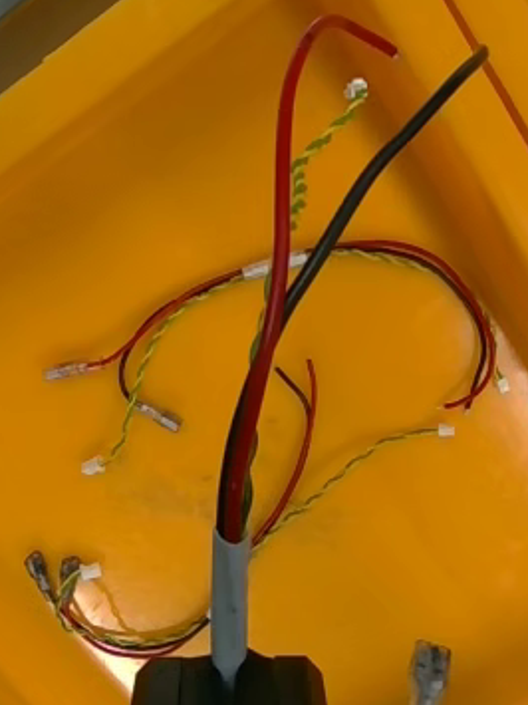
<question>I'm checking: pixel x=362, y=364 further than 10 cm from the camera?
(A) Yes (B) No</question>
<answer>(A) Yes</answer>
<question>Judging from the image, how far is pixel x=348, y=465 from pixel x=507, y=580?
(A) 5.9 cm (B) 8.7 cm (C) 4.0 cm</question>
<answer>(B) 8.7 cm</answer>
<question>Does the camera see pixel x=507, y=580 from a shorter distance than pixel x=356, y=64?
(A) Yes (B) No</question>
<answer>(B) No</answer>
<question>Find the distance between pixel x=34, y=253 and the camera.
(A) 12.9 cm (B) 28.0 cm</question>
<answer>(B) 28.0 cm</answer>
<question>Checking: how far is pixel x=298, y=112 from pixel x=120, y=74?
(A) 8.3 cm (B) 4.2 cm (C) 5.9 cm (D) 11.7 cm</question>
<answer>(A) 8.3 cm</answer>
<question>what is distance of pixel x=348, y=465 to the camera
(A) 31.2 cm (B) 271.1 cm (C) 131.8 cm (D) 64.1 cm</question>
<answer>(A) 31.2 cm</answer>
